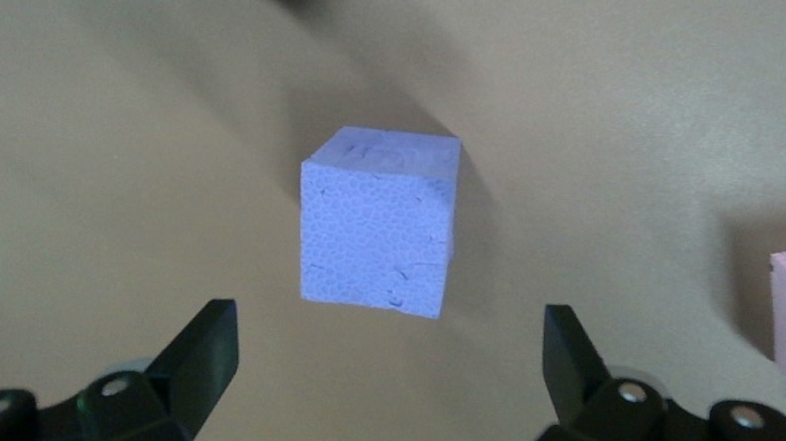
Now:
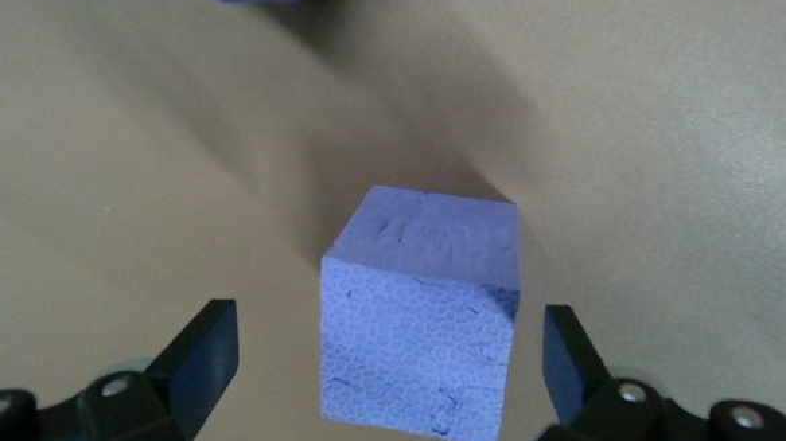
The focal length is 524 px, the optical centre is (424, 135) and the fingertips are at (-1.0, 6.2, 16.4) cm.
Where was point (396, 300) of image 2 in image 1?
[358, 193]
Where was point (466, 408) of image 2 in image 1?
[415, 281]
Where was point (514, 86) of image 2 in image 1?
[454, 40]
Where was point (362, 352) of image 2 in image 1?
[333, 240]
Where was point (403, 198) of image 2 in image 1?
[367, 133]
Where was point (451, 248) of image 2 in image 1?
[403, 160]
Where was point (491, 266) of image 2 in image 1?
[433, 169]
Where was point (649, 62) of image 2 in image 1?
[557, 18]
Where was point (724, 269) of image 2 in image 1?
[624, 186]
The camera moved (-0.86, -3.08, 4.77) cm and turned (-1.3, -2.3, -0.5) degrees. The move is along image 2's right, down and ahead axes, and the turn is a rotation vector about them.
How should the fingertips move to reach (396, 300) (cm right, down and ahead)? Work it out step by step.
Match in image 1: (358, 193)
Lens distortion: small
Without the rotation = (358, 193) rotated by (1.3, 2.3, 0.5) degrees = (379, 180)
Disparity in y = 180 - 300 = -120 px
Pixels from centre = 180 - 135 = 45 px
Depth = (focal length × move down - pixels from centre × move ahead) / disparity = (524 × (-3.08) - 45 × 4.77) / (-120) = (-1613.92 - 214.65) / (-120) = -1828.57 / (-120) = 15.2 cm
Right of the camera = (x - centre x) × depth / focal length = (396 - 424) × 15.2 / 524 = -0.8 cm
Down from the camera = (y - centre y) × depth / focal length = (300 - 135) × 15.2 / 524 = 4.8 cm
Offset = (right, down, depth) - fingertips = (-0.8, 4.8, 15.2) - (-1.0, 6.2, 16.4) = (0.2, -1.4, -1.2) cm
Between the fingers? maybe
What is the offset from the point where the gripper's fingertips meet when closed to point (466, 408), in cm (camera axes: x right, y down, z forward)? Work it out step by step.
Match in image 1: (415, 281)
Lens distortion: small
Without the rotation = (415, 281) rotated by (1.3, 2.3, 0.5) degrees = (435, 268)
Disparity in y = 268 - 408 = -140 px
Pixels from centre = 268 - 135 = 133 px
Depth = (focal length × move down - pixels from centre × move ahead) / disparity = (524 × (-3.08) - 133 × 4.77) / (-140) = (-1613.92 - 634.41) / (-140) = -2248.33 / (-140) = 16.1 cm
Right of the camera = (x - centre x) × depth / focal length = (466 - 424) × 16.1 / 524 = 1.3 cm
Down from the camera = (y - centre y) × depth / focal length = (408 - 135) × 16.1 / 524 = 8.4 cm
Offset = (right, down, depth) - fingertips = (1.3, 8.4, 16.1) - (-1.0, 6.2, 16.4) = (2.3, 2.2, -0.3) cm
Between the fingers? no
